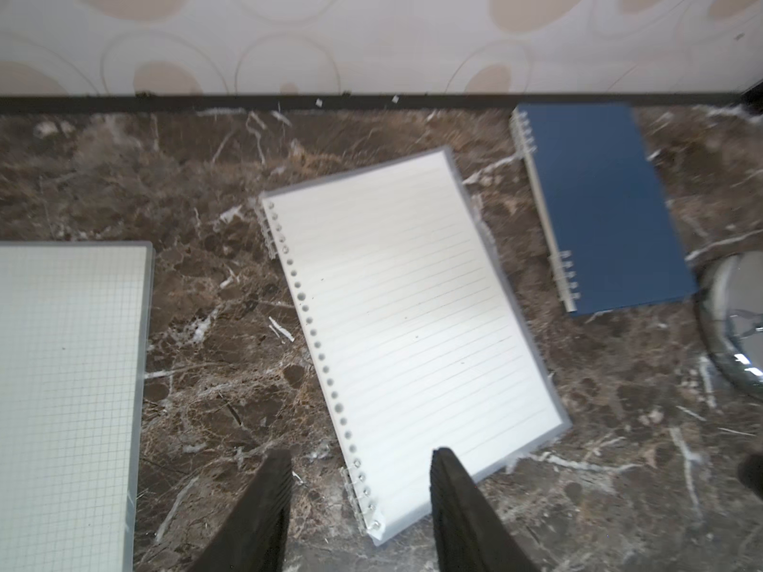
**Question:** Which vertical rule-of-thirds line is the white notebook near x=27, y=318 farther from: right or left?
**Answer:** right

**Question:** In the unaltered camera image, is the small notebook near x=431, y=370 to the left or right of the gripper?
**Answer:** right

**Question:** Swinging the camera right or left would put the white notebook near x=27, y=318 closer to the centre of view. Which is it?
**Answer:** left

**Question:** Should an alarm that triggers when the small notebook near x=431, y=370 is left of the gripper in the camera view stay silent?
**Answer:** yes

